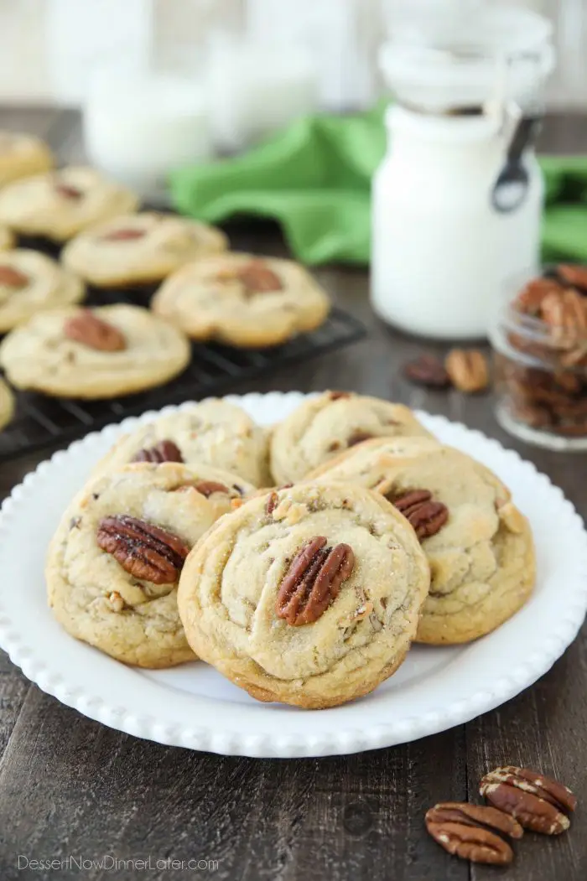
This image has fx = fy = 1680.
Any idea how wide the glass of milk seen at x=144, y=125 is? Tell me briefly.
Probably around 7 cm.
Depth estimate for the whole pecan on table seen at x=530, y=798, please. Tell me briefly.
51 cm.
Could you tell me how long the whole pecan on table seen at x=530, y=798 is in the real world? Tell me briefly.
Around 3 cm long.
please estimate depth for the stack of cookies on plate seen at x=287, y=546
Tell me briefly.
53 cm from the camera.
